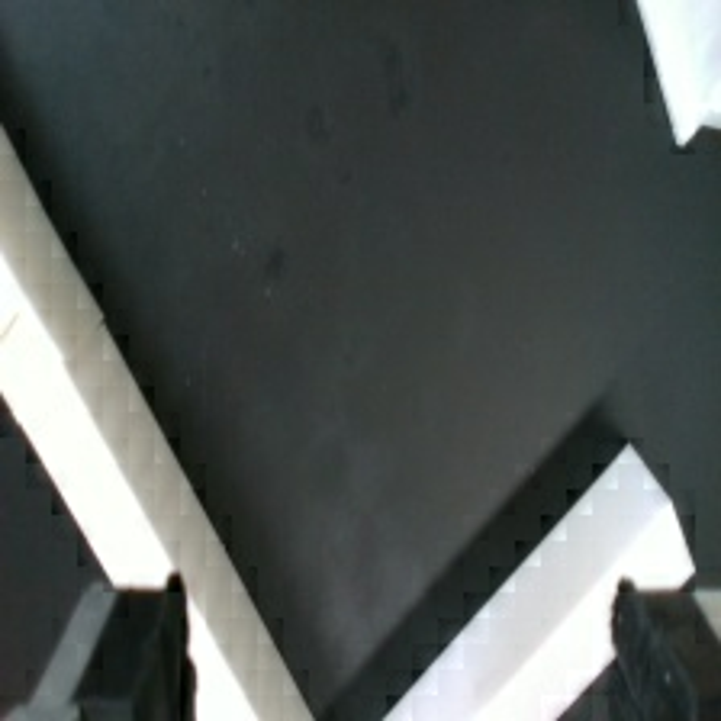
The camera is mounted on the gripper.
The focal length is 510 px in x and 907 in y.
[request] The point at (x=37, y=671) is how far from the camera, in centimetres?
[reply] The depth is 22.1 centimeters.
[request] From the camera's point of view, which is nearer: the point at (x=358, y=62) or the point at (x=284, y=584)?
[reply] Pretty sure it's the point at (x=358, y=62).
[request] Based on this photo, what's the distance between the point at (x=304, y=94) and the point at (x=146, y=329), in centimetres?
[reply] ~8.0 centimeters
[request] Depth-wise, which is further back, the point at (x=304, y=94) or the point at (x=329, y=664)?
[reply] Farther: the point at (x=329, y=664)
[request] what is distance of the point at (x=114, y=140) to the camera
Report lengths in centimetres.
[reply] About 18.6 centimeters from the camera.
